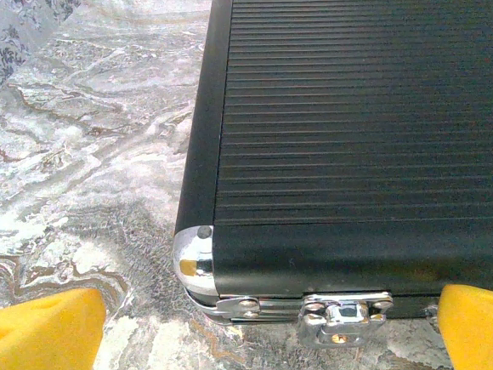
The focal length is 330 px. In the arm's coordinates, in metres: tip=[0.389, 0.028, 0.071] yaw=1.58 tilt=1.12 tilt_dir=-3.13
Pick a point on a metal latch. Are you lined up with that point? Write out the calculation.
Metal latch: pixel (345, 310)
Where the gripper would land, going straight down: (269, 311)
Offset right in the picture ≈ 0.022 m
Offset up in the picture ≈ 0.002 m
Picture right, in the arm's axes = (cos(yaw), sin(yaw)) = (cos(1.58), sin(1.58)) = (-0.009, 1.000)
Picture up, in the arm's axes = (-sin(yaw), cos(yaw)) = (-1.000, -0.009)
Move = offset right * picture right + offset up * picture up = 0.022 * (-0.009, 1.000) + 0.002 * (-1.000, -0.009) = (-0.002, 0.022) m
Goal = tip + move = (0.389, 0.028) + (-0.002, 0.022) = (0.387, 0.050) m
Distance to move = sqrt((-0.002)^2 + 0.022^2) = 0.022 m
Lined up (within 0.02 m)? 0.022 >= 0.02, so no
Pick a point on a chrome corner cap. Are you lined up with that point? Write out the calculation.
Chrome corner cap: pixel (194, 261)
Where the gripper would land, going straight down: (269, 311)
Offset right in the picture ≈ -0.021 m
Offset up in the picture ≈ 0.010 m
Picture right, in the arm's axes = (cos(yaw), sin(yaw)) = (cos(1.58), sin(1.58)) = (-0.009, 1.000)
Picture up, in the arm's axes = (-sin(yaw), cos(yaw)) = (-1.000, -0.009)
Move = offset right * picture right + offset up * picture up = -0.021 * (-0.009, 1.000) + 0.010 * (-1.000, -0.009) = (-0.010, -0.021) m
Goal = tip + move = (0.389, 0.028) + (-0.010, -0.021) = (0.379, 0.007) m
Distance to move = sqrt((-0.010)^2 + (-0.021)^2) = 0.023 m
Lined up (within 0.02 m)? 0.023 >= 0.02, so no
